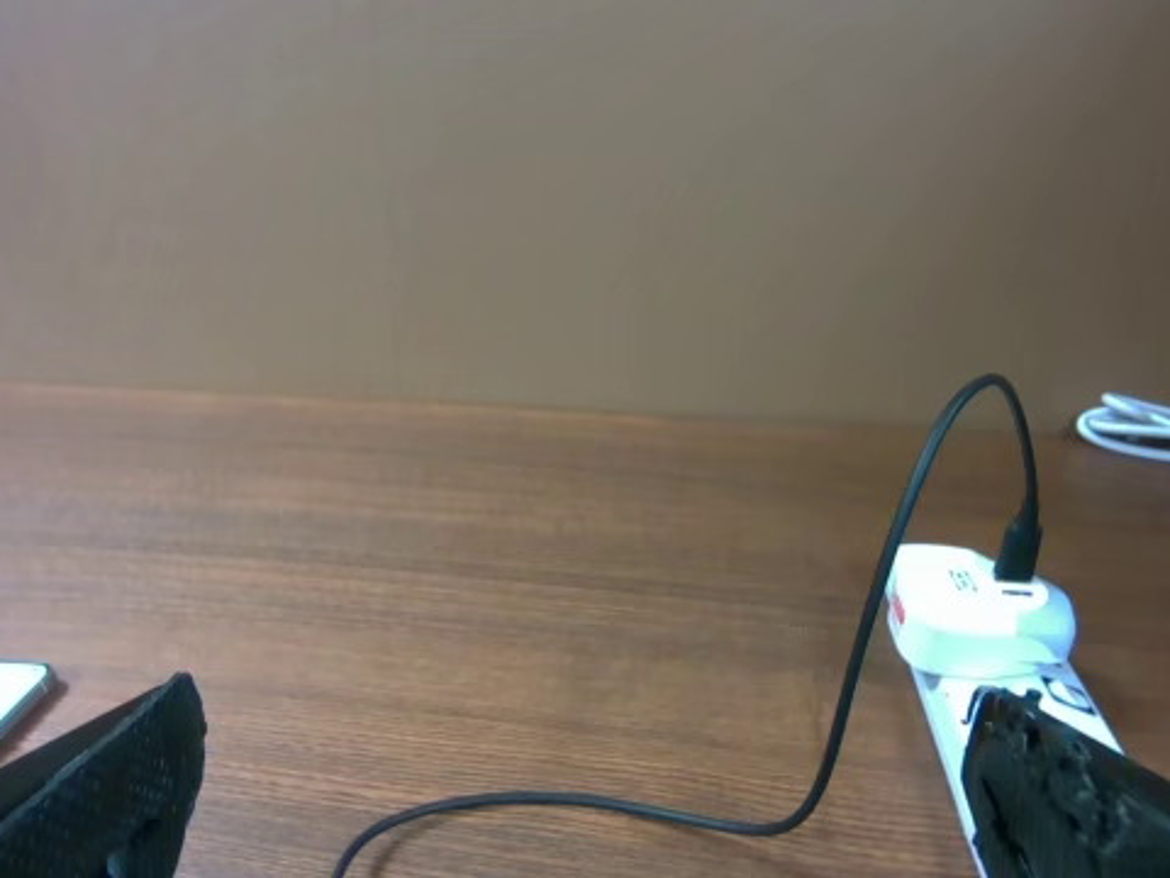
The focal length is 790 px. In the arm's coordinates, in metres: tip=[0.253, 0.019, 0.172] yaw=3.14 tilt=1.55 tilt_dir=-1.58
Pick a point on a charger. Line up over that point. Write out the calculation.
Charger: at (981, 620)
Going straight down, the gripper lands: below the image
Error right in the image: about 0.162 m
Error up in the image: about 0.187 m
Image right, in the arm's axes = (cos(yaw), sin(yaw)) = (cos(3.14), sin(3.14)) = (-1.000, 0.002)
Image up, in the arm's axes = (-sin(yaw), cos(yaw)) = (-0.002, -1.000)
Move = error right * image right + error up * image up = 0.162 * (-1.000, 0.002) + 0.187 * (-0.002, -1.000) = (-0.162, -0.187) m
Target = tip + move = (0.253, 0.019) + (-0.162, -0.187) = (0.091, -0.168) m
Length of the move = sqrt((-0.162)^2 + (-0.187)^2) = 0.247 m
Lined up before the move (within 0.02 m)? 0.247 >= 0.02, so no
